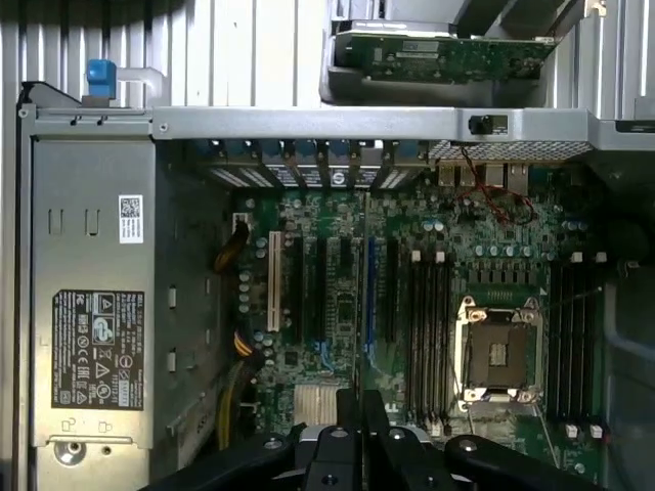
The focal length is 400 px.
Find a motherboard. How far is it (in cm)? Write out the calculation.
Pixel: (431, 302)
Edge pixels: (238, 317), (600, 323)
Size in pixels = sqrt((600 - 238)**2 + (323 - 317)**2) = 362 px
True size ~ 32.2 cm
Depth = focal length * true size / size in pixels = 400 * 32.2 / 362 = 35.6 cm
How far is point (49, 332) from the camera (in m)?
0.21
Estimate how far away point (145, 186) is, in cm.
21.3
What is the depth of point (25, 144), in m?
0.21
